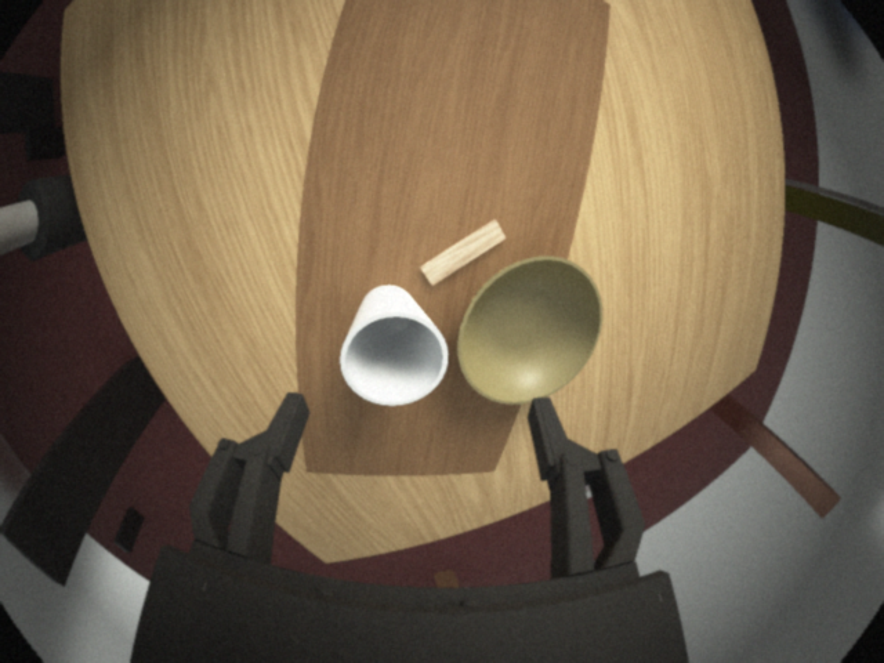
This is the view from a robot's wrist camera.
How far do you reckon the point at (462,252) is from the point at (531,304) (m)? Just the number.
0.085
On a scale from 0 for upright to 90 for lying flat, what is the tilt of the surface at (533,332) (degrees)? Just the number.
90
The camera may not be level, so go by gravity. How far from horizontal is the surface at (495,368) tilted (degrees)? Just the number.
42
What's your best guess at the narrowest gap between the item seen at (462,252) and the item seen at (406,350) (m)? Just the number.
0.020
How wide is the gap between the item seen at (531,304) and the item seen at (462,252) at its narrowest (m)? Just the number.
0.024
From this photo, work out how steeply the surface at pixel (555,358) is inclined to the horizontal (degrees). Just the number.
47
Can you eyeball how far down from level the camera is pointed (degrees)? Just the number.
62
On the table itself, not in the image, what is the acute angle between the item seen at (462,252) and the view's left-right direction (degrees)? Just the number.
32
